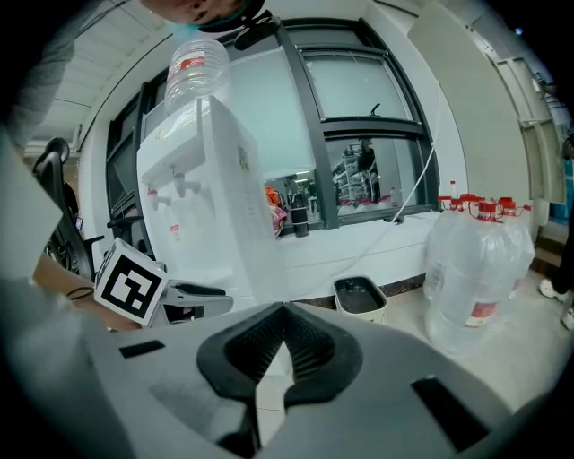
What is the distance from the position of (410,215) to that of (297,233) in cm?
80.1

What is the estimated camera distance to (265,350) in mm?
79

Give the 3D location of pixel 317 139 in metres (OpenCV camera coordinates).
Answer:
(0.179, -0.562, 0.694)

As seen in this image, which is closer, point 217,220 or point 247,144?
point 217,220

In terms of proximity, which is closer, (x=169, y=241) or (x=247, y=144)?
(x=169, y=241)

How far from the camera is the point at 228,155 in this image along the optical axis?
0.244m

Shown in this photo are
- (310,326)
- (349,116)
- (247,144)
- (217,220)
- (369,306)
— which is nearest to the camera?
(310,326)

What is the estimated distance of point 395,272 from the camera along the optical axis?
0.558 metres

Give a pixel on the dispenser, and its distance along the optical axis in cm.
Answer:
(206,197), 25.6 cm

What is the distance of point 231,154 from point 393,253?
74.1cm

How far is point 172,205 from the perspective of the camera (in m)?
0.277

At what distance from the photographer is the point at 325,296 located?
612 mm

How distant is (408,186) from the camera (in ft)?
3.045

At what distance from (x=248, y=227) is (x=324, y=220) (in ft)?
2.058

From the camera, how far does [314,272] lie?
602 millimetres

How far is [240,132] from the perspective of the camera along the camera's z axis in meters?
0.315

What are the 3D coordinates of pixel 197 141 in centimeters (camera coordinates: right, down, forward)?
(-17.1, -17.8, 20.0)

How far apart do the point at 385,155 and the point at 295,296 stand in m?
1.273
